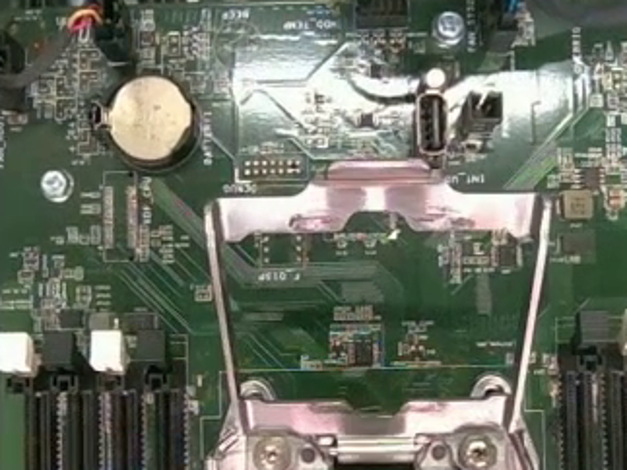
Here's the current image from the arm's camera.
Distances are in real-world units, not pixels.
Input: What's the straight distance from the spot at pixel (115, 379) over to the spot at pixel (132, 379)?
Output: about 4 mm
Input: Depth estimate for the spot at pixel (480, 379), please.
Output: about 176 mm
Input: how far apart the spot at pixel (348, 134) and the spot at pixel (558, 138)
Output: about 50 mm
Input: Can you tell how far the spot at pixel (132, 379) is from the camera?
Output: about 172 mm
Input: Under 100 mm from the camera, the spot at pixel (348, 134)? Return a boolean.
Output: false
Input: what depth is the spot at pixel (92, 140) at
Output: about 190 mm
